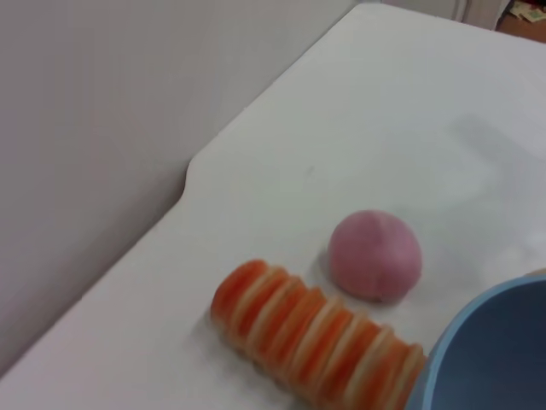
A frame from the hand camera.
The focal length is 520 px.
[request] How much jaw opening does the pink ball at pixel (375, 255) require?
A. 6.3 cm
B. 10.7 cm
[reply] A.
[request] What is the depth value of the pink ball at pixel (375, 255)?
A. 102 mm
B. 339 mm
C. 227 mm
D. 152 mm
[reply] B.
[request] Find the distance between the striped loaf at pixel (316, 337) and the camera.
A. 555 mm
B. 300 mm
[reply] B.
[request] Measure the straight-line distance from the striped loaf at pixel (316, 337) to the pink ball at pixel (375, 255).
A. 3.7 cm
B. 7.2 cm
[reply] B.
